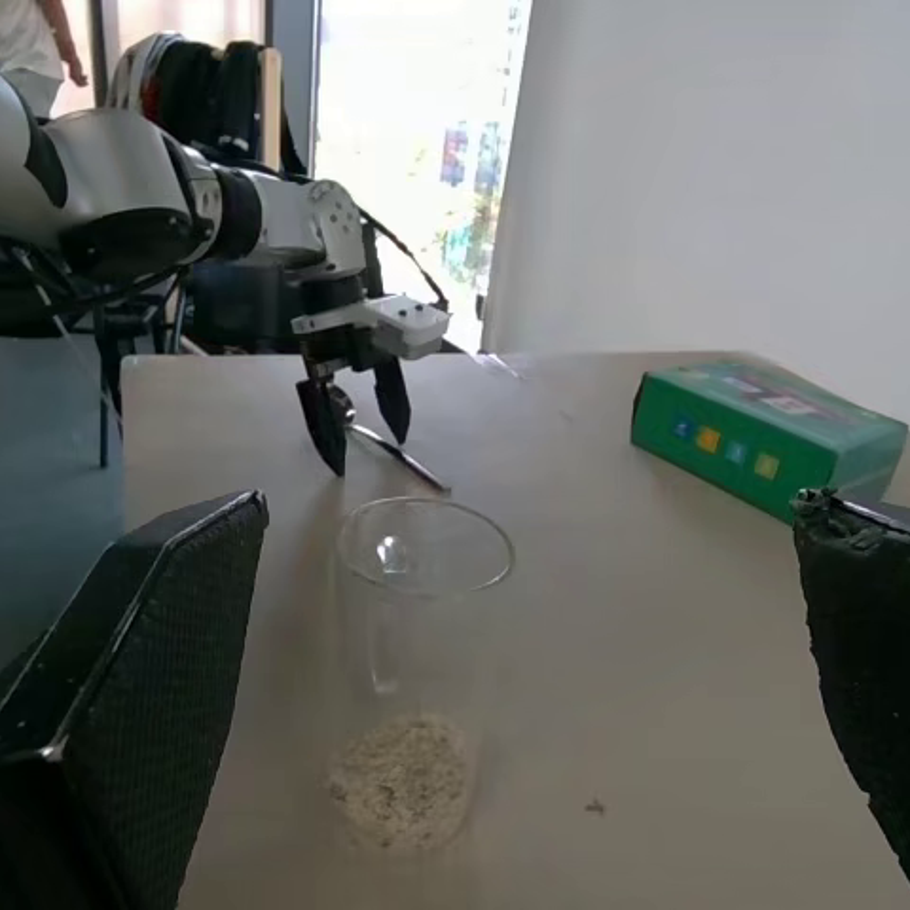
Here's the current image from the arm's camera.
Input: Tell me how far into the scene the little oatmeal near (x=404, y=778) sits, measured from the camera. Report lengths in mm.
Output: Depth: 318 mm.
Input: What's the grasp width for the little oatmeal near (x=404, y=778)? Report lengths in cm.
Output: I'd estimate 6.2 cm.
